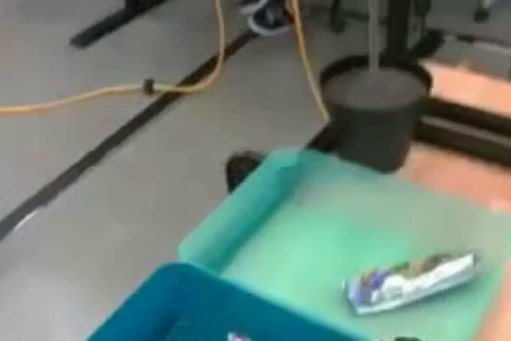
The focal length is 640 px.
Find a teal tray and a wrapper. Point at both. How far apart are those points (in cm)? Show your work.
Teal tray: pixel (319, 221), depth ~ 67.3 cm
Wrapper: pixel (391, 286), depth ~ 58.0 cm
Difference across the image ~ 8.8 cm
Depth difference = 67.3 - 58.0 = 9.3 cm
Total distance = sqrt(difference across the image**2 + depth difference**2) = sqrt(8.8**2 + 9.3**2) = 12.8 cm
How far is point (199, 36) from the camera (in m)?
2.933
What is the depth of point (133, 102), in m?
2.547
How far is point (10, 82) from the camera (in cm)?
271.3
